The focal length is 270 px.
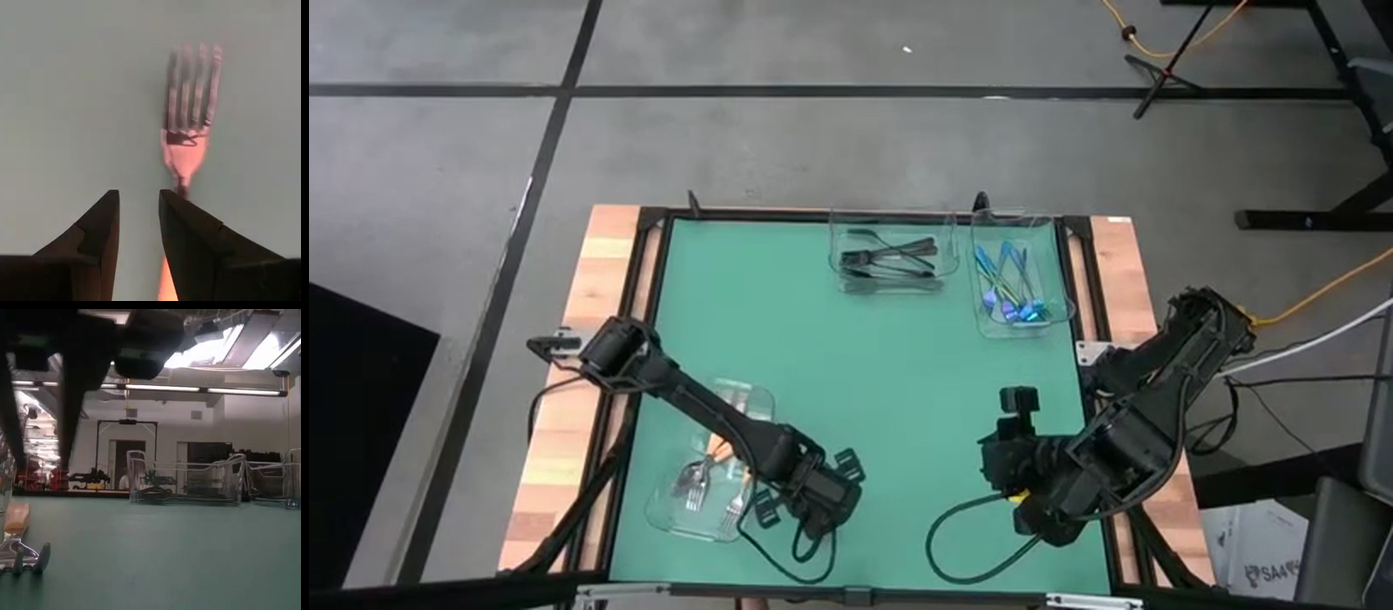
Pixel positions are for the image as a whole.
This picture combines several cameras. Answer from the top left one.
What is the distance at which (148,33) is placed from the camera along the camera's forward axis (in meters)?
0.149

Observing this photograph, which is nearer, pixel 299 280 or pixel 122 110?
pixel 299 280

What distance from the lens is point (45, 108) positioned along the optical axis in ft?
0.496

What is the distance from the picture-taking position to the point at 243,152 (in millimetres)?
152

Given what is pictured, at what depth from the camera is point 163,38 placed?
14.9cm

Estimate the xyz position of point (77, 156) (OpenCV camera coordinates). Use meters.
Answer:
(-0.043, 0.004, 0.153)

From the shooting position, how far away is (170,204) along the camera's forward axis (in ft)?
0.299

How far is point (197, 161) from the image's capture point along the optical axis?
0.498 ft

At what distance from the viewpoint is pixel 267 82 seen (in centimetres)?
15.1

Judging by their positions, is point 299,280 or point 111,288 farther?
point 111,288

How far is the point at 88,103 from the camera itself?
151 mm

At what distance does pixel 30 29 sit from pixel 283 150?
6.11 inches

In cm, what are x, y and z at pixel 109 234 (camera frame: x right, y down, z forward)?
(-1.1, 2.1, 6.8)

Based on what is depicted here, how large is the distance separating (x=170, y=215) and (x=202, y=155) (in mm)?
69

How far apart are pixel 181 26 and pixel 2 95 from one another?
0.109 metres

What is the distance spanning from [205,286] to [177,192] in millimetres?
88
